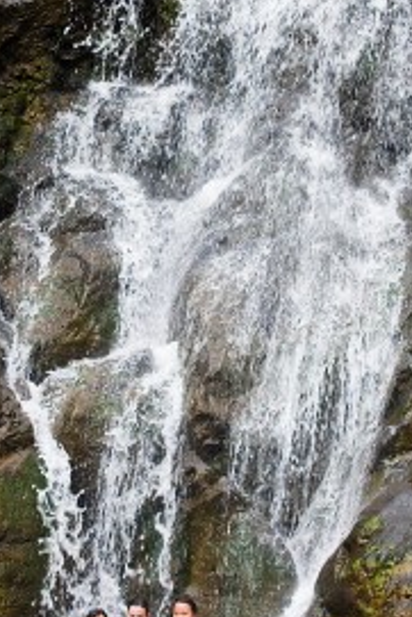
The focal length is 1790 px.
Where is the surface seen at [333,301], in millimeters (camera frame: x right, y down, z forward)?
(1268, -68, 17829)

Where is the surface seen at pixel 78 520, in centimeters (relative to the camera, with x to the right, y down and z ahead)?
(-120, 199, 1709)

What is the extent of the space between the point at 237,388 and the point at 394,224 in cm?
265

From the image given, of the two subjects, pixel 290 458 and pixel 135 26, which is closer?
pixel 290 458

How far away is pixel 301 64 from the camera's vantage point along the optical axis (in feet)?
65.7

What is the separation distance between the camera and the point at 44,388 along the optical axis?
17976 mm

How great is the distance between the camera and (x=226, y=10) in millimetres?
20746

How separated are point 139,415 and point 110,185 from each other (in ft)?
11.5

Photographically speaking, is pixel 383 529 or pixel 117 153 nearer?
pixel 383 529

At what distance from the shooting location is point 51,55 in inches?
824

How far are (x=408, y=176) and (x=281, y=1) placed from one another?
9.27 ft

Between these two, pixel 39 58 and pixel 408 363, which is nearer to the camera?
pixel 408 363

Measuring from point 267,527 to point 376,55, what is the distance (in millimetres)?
5898

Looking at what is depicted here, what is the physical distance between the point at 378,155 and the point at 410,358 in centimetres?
304

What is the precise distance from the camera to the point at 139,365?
17842 millimetres

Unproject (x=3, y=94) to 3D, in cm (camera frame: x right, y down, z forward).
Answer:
(-236, -249, 2079)

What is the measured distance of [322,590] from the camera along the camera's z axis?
15346 mm

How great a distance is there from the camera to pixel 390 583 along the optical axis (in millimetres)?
14350

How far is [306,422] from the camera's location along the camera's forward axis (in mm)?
17074

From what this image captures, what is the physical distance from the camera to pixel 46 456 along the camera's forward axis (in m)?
17.4

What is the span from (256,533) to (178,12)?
23.3ft
